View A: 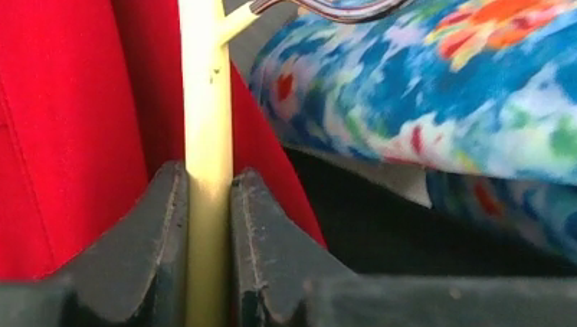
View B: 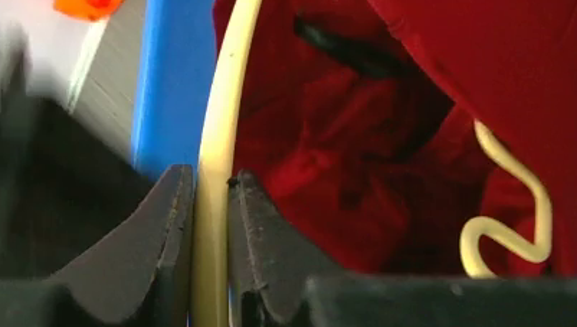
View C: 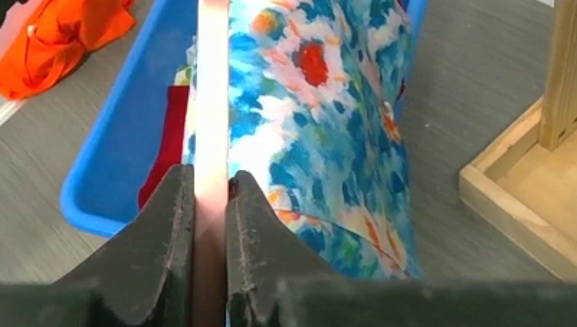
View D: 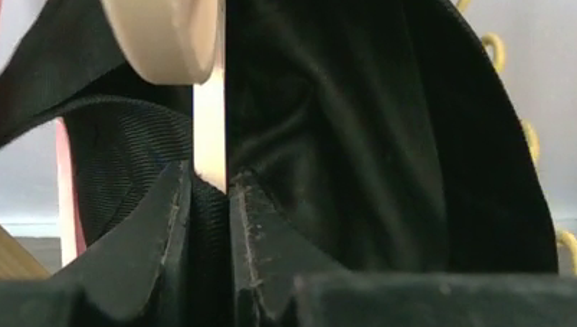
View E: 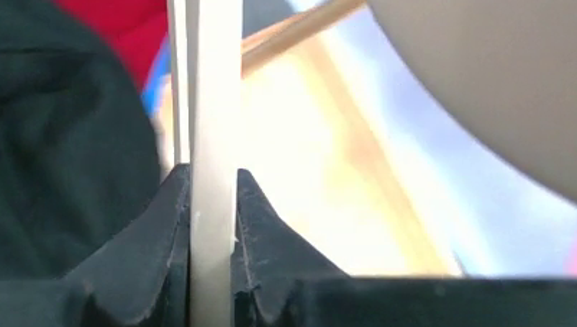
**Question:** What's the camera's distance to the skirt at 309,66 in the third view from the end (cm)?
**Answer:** About 25.5 cm.

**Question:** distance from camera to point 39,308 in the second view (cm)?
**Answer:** About 3.7 cm.

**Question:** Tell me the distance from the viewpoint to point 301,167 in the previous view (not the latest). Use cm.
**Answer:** About 18.0 cm.

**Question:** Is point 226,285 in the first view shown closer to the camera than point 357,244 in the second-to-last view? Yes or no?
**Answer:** Yes.

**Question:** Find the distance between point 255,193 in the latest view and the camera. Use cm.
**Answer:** About 12.3 cm.

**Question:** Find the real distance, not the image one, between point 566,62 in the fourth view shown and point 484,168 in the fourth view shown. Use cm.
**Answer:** About 34.7 cm.

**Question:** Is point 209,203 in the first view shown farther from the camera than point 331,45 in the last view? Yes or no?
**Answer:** No.

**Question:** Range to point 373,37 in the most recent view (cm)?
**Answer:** About 68.6 cm.

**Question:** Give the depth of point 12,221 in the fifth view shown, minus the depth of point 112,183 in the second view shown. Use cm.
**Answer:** 13.5 cm.

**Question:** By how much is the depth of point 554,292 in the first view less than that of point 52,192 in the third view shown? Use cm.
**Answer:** 73.7 cm.

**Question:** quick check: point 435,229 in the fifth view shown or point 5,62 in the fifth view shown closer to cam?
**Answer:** Point 5,62 in the fifth view shown.

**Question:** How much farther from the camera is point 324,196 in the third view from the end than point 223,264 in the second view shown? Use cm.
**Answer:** 11.9 cm.

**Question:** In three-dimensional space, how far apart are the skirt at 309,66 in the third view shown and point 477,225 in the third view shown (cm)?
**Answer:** About 43.7 cm.

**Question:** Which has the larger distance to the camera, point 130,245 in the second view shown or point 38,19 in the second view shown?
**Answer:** Point 38,19 in the second view shown.

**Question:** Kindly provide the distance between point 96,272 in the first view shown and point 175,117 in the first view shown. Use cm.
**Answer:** About 7.2 cm.

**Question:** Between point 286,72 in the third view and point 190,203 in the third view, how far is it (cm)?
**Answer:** About 13.7 cm.

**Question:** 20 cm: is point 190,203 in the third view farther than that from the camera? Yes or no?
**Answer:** No.

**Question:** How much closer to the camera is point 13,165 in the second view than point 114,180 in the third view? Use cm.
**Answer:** 50.2 cm.

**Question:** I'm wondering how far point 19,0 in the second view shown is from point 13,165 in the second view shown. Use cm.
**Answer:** About 58.8 cm.

